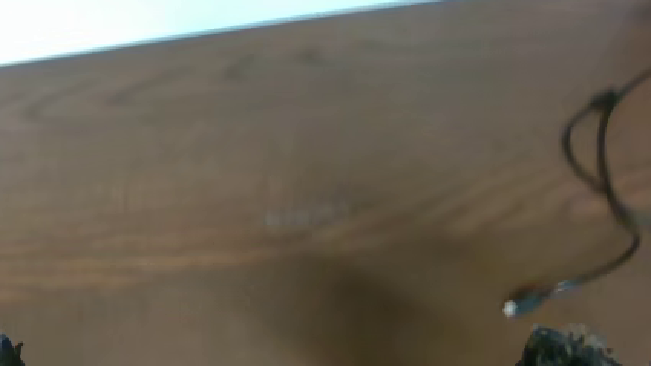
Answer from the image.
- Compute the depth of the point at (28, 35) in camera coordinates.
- 579 millimetres
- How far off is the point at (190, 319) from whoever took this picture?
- 389 millimetres
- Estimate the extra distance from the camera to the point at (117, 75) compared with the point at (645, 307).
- 178 millimetres
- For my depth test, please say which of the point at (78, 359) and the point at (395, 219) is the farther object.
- The point at (395, 219)
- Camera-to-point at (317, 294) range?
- 405 millimetres
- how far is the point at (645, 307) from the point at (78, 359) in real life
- 438 millimetres
